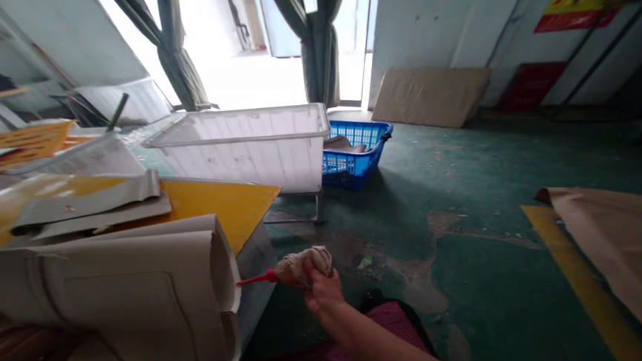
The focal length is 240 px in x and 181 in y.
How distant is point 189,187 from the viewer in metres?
0.701

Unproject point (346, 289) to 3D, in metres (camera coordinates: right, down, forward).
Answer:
(0.118, 0.651, 0.967)

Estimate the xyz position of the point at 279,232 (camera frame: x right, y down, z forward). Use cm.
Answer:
(-24.4, 40.3, 131.6)

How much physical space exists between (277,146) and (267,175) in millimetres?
184

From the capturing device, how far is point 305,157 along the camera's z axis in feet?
3.257

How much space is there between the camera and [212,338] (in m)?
0.224

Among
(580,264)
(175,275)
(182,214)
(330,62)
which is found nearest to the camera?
(175,275)

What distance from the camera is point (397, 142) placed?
2565 mm

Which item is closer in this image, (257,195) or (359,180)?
(257,195)

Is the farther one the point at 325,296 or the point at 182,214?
the point at 182,214

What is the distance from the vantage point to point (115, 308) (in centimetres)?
20.8

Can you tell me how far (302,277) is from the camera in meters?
0.360

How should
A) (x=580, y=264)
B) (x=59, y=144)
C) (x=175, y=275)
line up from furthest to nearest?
(x=59, y=144) → (x=580, y=264) → (x=175, y=275)

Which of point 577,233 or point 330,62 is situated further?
point 330,62

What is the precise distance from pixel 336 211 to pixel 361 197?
27.1 cm

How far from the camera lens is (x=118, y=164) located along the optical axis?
146.4 cm

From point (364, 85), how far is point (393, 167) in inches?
82.99

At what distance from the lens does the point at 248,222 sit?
1.773 ft

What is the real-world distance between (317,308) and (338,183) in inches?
56.12

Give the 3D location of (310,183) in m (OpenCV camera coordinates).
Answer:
(-0.047, 0.021, 1.087)

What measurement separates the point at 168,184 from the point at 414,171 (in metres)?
1.809

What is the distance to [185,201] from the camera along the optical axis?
2.083 ft

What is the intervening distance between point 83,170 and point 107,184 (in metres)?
0.844
